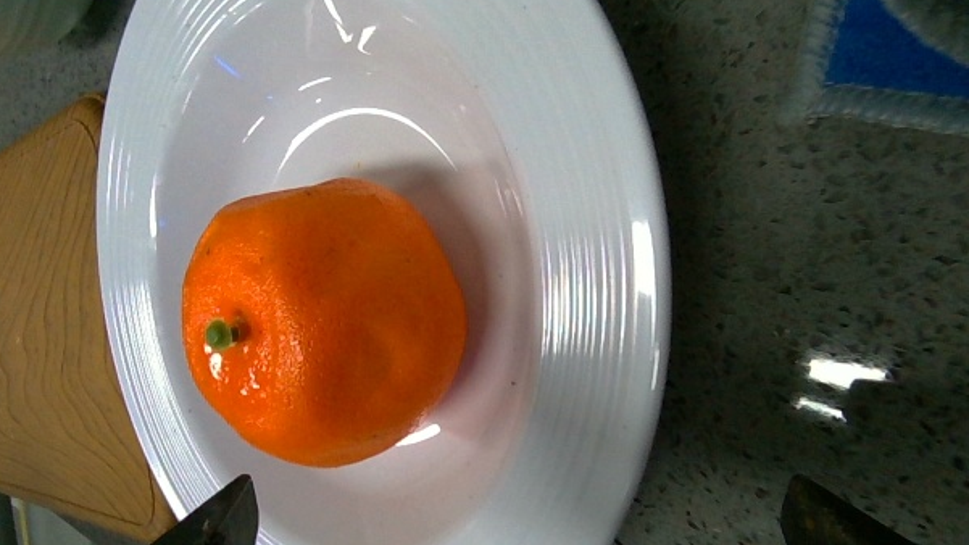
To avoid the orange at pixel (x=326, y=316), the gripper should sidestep right.
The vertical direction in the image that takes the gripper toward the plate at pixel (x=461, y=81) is up.
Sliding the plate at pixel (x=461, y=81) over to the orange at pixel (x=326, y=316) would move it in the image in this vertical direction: down.
